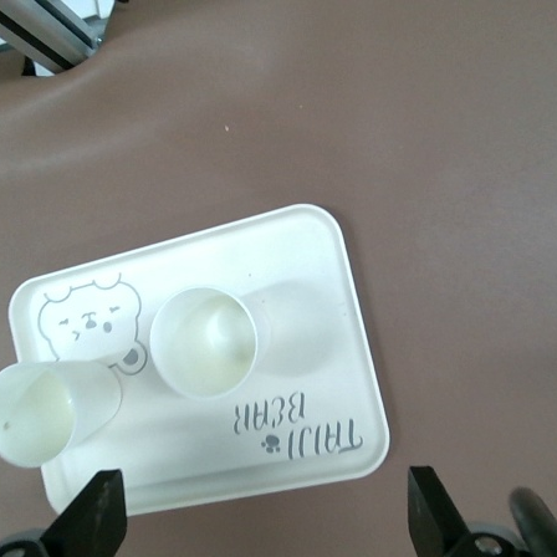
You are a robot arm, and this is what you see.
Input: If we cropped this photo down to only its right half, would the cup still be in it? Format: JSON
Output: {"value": "no"}
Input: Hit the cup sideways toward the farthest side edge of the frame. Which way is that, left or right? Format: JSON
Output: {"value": "right"}
